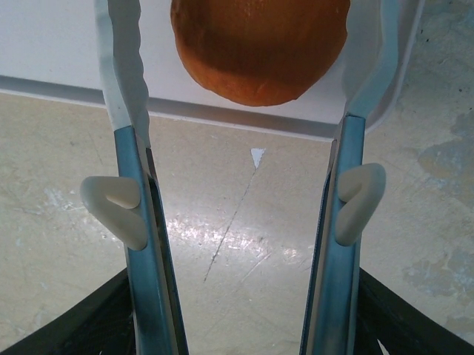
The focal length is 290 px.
To come in line with the gripper, the tray seen at (52, 66) has to travel across the image to the right.
In the image, the round bun seen at (255, 52) is, relative to the tray seen at (52, 66), on the right.
Relative to the tray seen at (52, 66), the round bun seen at (255, 52) in camera depth is closer.
